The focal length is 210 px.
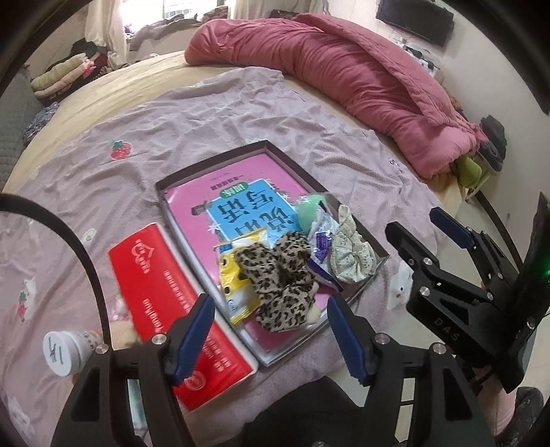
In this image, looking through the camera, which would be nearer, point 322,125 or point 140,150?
point 140,150

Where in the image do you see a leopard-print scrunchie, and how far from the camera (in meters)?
(278,279), 0.200 meters

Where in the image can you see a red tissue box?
[165,292]

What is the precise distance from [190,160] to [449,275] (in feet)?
1.355

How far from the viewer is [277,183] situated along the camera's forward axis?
0.356 metres

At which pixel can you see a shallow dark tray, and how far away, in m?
(207, 163), 0.336 m

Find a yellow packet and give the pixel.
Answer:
[237, 275]

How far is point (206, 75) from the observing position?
2.157 ft

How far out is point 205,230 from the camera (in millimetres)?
292

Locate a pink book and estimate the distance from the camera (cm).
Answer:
(206, 220), 30.1 cm

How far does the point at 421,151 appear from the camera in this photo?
1.307 feet

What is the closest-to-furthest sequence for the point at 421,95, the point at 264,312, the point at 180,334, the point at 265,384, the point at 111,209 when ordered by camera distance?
the point at 180,334
the point at 264,312
the point at 265,384
the point at 111,209
the point at 421,95

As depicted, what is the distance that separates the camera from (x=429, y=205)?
1.243 feet

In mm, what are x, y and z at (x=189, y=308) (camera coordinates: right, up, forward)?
(-70, -58, 162)

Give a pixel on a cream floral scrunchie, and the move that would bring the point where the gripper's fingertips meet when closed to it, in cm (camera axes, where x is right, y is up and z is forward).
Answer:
(350,254), offset (9.7, 1.6, 12.0)

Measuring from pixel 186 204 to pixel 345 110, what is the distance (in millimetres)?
608

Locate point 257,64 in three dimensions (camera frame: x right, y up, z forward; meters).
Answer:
(-0.064, 0.765, 0.683)

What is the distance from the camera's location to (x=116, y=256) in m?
0.173

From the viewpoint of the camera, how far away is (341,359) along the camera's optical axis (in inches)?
9.52

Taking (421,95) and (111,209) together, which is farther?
(421,95)

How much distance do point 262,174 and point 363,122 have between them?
430mm

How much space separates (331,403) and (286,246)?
222mm

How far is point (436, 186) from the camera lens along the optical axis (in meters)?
0.444
